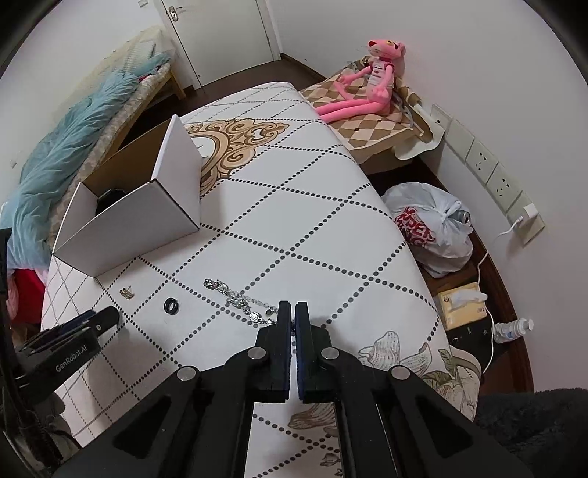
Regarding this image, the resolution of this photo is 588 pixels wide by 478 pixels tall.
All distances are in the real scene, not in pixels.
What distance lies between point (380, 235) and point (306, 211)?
63 millimetres

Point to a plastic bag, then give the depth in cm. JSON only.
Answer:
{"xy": [430, 228], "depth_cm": 42.4}

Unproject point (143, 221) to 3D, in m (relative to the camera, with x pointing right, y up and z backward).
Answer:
(-0.129, 0.024, -0.166)

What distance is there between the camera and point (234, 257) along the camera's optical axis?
17.7cm

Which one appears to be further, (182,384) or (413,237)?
(413,237)

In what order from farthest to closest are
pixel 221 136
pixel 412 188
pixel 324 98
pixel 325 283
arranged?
pixel 324 98
pixel 412 188
pixel 221 136
pixel 325 283

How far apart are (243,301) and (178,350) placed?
2.68 inches

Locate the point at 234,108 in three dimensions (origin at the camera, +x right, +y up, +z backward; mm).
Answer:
(-95, 234, -315)

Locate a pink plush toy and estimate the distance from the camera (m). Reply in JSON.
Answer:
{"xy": [380, 94], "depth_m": 0.473}

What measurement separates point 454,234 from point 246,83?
1.899 metres

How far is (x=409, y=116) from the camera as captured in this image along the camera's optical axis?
54.5cm

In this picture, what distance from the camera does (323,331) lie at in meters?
0.097

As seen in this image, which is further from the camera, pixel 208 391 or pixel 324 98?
pixel 324 98

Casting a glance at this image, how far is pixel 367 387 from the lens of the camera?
60mm

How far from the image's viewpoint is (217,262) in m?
0.178

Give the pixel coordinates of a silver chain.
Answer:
(239, 300)

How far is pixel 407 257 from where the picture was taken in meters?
0.149

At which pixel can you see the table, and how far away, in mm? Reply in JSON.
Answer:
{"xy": [312, 228], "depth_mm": 175}

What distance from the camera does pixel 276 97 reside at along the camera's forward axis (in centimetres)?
30.2

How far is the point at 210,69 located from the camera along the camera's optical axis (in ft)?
5.334

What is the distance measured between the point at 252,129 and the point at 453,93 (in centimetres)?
53.0
